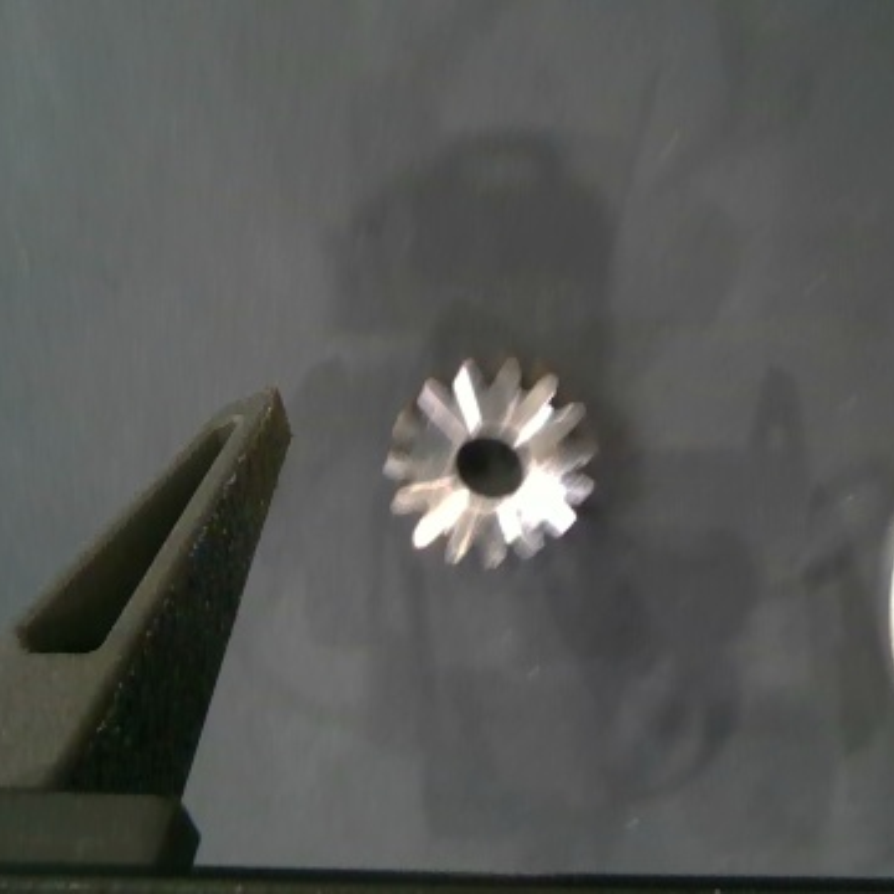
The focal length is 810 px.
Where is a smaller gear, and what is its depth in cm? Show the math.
Pixel: (490, 465)
Opposite edges: (388, 464), (584, 464)
Apparent span = 584 − 388 = 196 px
True span ≈ 4.0 cm
Depth = focal length × true span / apparent span = 810 × 4.0 / 196 = 16.5 cm
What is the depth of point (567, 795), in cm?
21.7
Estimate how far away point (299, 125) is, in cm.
17.1
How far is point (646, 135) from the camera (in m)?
0.178
